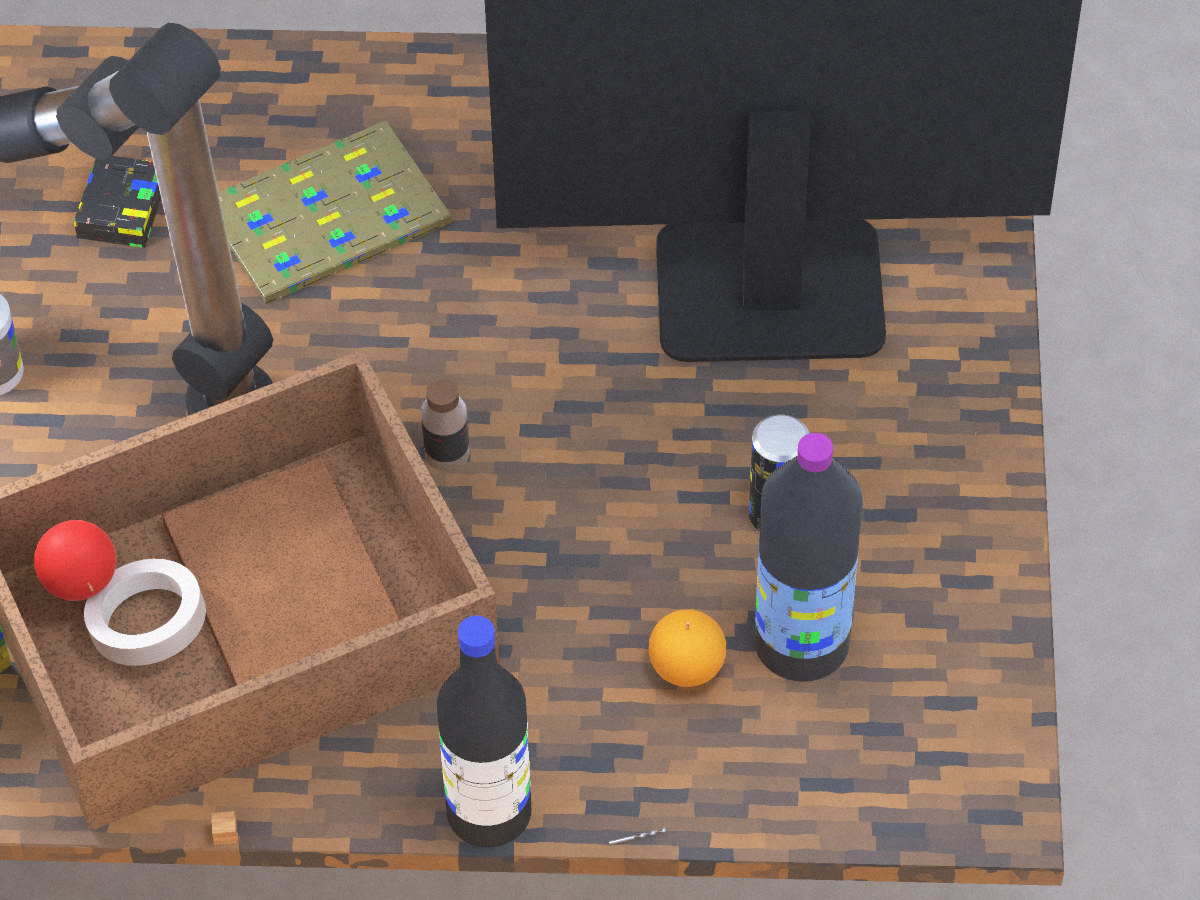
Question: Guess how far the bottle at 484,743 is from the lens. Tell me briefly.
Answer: Depth: 3.01 m.

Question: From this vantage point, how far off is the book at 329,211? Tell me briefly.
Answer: Approximately 3.56 m.

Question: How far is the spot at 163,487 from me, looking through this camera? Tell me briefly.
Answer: 3.33 m.

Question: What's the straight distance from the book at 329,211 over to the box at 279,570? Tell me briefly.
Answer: About 0.43 m apart.

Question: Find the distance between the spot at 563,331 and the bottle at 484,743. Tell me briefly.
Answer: 0.60 m or so.

